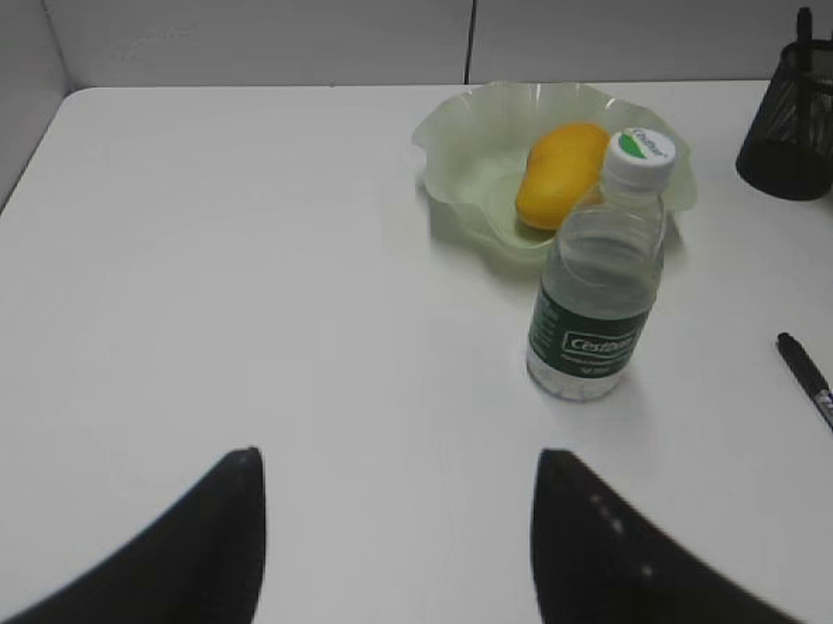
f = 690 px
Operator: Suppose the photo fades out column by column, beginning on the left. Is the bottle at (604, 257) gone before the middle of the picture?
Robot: no
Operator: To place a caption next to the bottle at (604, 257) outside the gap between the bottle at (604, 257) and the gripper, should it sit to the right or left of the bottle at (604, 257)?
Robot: right
